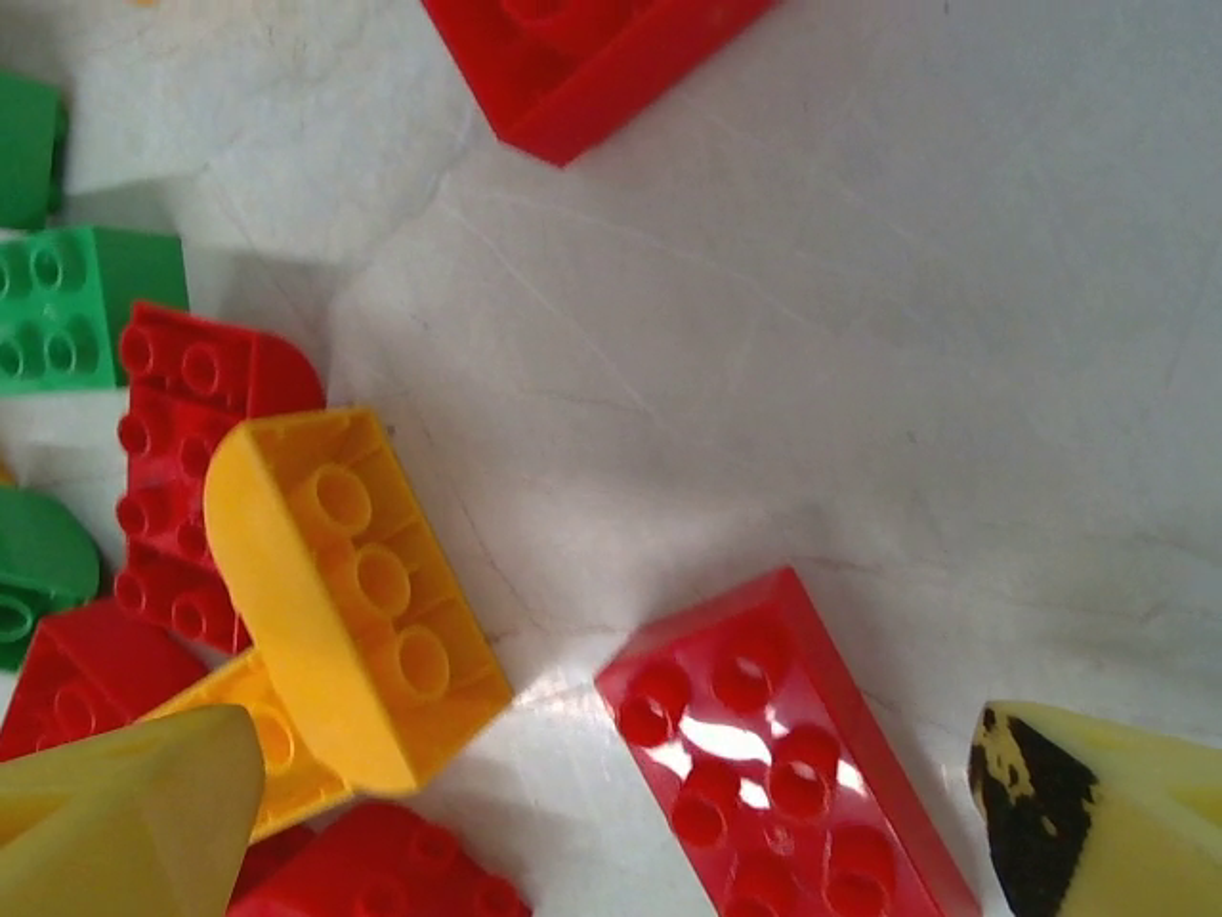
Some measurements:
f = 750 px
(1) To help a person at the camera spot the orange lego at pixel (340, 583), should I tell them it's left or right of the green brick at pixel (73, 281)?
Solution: right
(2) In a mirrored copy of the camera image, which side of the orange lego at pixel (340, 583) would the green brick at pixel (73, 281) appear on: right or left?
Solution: right
